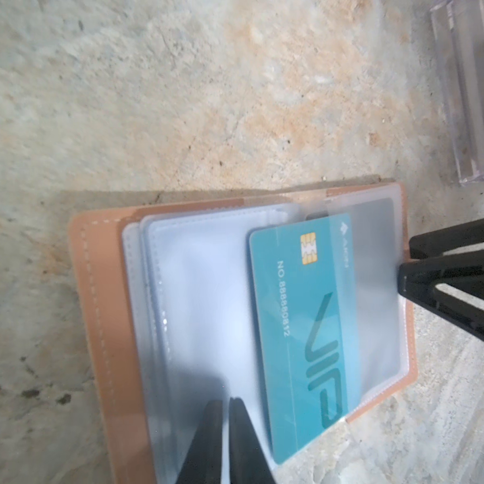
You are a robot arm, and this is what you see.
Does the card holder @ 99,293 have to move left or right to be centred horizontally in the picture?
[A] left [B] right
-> [B] right
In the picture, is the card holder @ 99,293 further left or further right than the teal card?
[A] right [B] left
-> [B] left
